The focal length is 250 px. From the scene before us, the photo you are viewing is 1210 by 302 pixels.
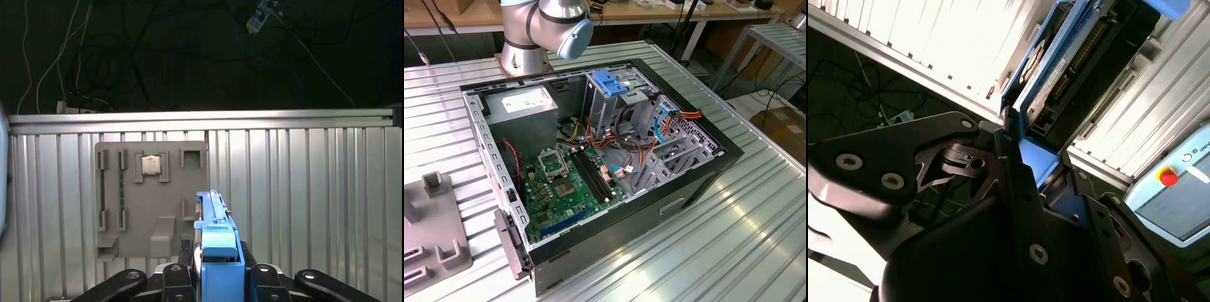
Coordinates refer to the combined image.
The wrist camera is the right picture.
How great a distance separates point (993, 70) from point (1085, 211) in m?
0.398

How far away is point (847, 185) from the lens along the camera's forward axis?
62mm

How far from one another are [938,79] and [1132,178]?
0.458 metres

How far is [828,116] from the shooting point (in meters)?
1.433

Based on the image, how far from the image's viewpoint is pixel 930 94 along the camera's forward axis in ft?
4.426

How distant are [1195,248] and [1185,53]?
1986 mm

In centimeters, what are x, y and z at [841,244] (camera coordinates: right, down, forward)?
(-4.7, 2.7, 6.9)

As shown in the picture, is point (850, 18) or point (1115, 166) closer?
point (850, 18)

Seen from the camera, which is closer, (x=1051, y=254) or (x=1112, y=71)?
(x=1051, y=254)

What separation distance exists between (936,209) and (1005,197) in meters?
1.697

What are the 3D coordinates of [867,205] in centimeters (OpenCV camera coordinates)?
(-3.7, 1.5, 6.4)

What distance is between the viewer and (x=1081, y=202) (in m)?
0.104

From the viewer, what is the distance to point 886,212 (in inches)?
2.59

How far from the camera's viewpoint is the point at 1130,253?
4.08 inches

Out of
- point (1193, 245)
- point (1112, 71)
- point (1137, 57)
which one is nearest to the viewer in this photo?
point (1112, 71)

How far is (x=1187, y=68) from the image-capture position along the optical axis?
0.431 metres

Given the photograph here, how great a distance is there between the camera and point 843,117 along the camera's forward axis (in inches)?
56.39
